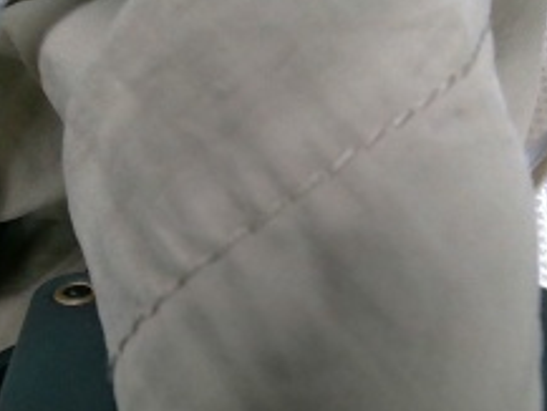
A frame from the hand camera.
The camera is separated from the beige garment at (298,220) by 0.056m.
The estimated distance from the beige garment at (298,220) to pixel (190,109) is 0.018m.
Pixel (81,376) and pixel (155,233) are 0.021m apart.
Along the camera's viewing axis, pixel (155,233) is 0.062m out.
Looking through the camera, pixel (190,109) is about 0.061m away.
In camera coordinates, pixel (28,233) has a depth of 0.126m.
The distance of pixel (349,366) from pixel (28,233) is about 0.097m.
